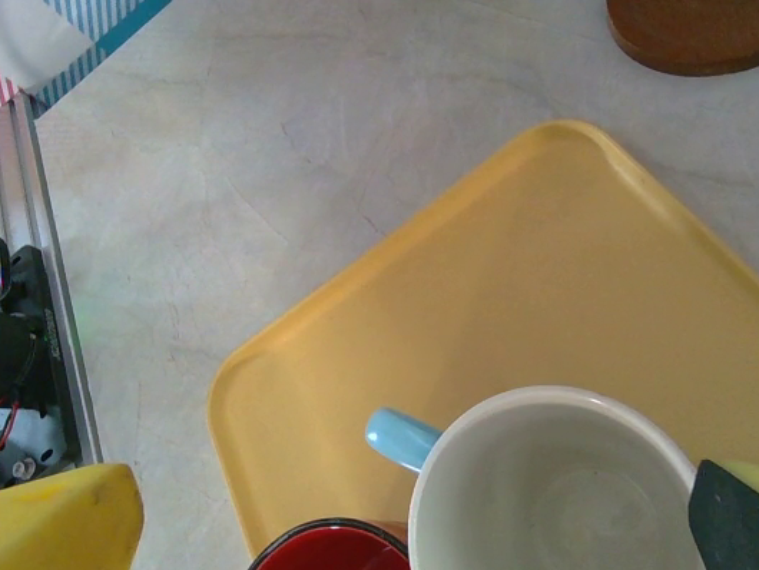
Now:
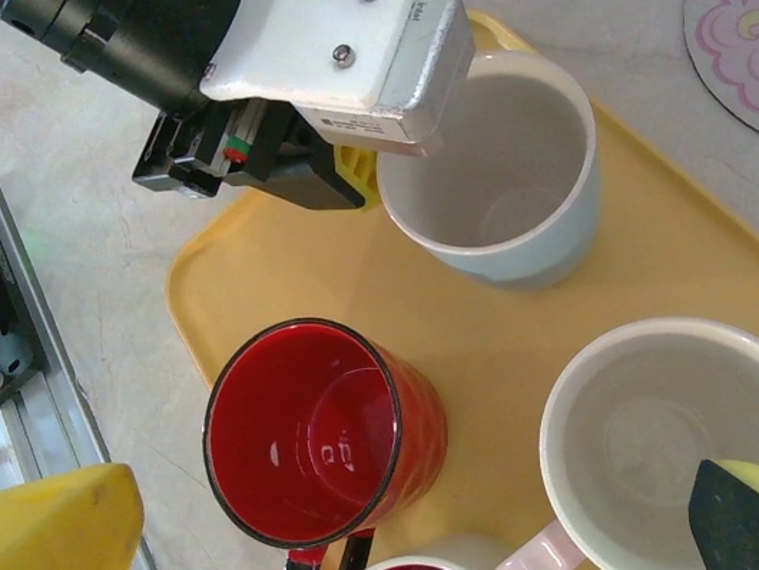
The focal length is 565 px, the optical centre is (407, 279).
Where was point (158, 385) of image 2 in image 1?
[188, 506]
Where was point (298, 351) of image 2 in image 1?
[342, 541]
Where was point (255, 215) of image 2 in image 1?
[311, 326]
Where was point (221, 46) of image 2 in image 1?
moved
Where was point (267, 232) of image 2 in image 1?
[322, 348]
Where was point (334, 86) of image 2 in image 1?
moved
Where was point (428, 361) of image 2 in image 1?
hidden
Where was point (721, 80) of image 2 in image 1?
out of view
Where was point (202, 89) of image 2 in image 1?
moved
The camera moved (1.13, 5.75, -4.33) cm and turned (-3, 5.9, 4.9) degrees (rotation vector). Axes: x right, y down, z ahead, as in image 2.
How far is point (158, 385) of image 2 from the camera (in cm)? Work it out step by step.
In image 1: (188, 506)
Lens distortion: small
Without the rotation = (188, 506) rotated by (3, -5.9, -4.9) degrees = (143, 502)
Parallax in y = 502 - 385 = 117 px
Pixels from centre = 502 - 279 = 223 px
Depth = (focal length · move down - pixels from centre · move ahead) / parallax = (565 · 5.75 - 223 · (-4.33)) / 117 = (3248.75 - (-965.59)) / 117 = 4214.34 / 117 = 36.0 cm
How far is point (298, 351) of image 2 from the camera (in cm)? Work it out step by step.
In image 1: (342, 541)
Lens distortion: small
Without the rotation = (342, 541) rotated by (3, -5.9, -4.9) degrees = (306, 516)
Parallax in y = 516 - 351 = 165 px
Pixels from centre = 516 - 279 = 237 px
Depth = (focal length · move down - pixels from centre · move ahead) / parallax = (565 · 5.75 - 237 · (-4.33)) / 165 = (3248.75 - (-1026.21)) / 165 = 4274.96 / 165 = 25.9 cm
